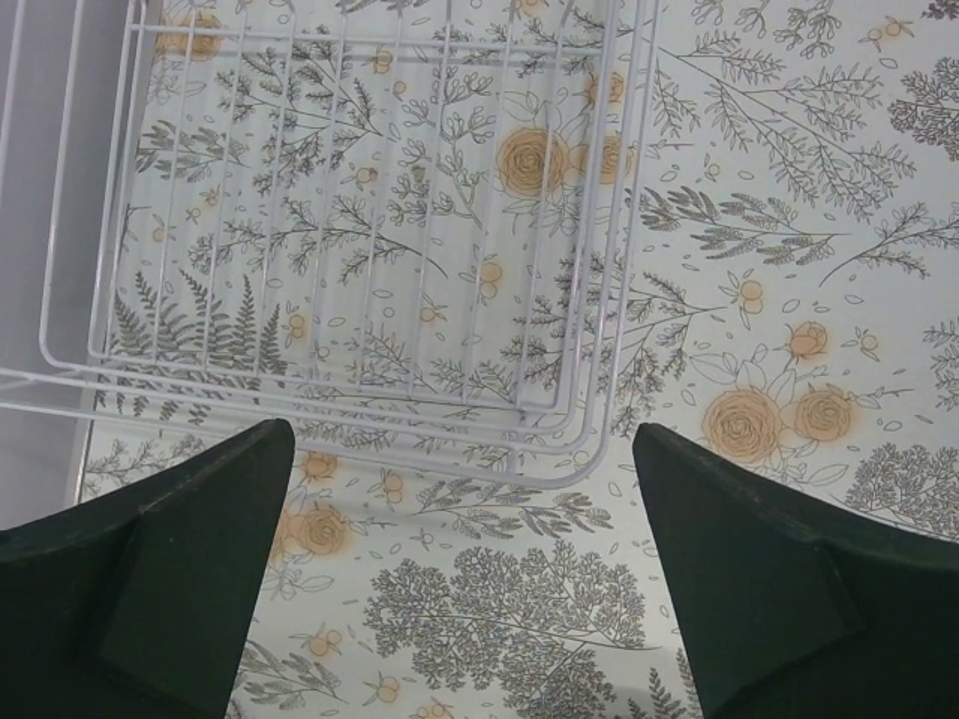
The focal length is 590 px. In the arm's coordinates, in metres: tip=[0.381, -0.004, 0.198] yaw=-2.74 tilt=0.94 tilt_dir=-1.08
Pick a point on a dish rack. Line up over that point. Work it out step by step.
Dish rack: at (394, 270)
Spot straight below the gripper: (504, 417)
Gap right in the picture: about -0.063 m
Gap up in the picture: about 0.084 m
Picture right, in the arm's axes = (cos(yaw), sin(yaw)) = (cos(-2.74), sin(-2.74)) = (-0.920, -0.391)
Picture up, in the arm's axes = (-sin(yaw), cos(yaw)) = (0.391, -0.920)
Move = gap right * picture right + gap up * picture up = -0.063 * (-0.920, -0.391) + 0.084 * (0.391, -0.920) = (0.091, -0.053) m
Goal = tip + move = (0.381, -0.004) + (0.091, -0.053) = (0.472, -0.057) m
Length of the move = sqrt(0.091^2 + (-0.053)^2) = 0.105 m
Lined up already (within 0.02 m)? 0.105 >= 0.02, so no
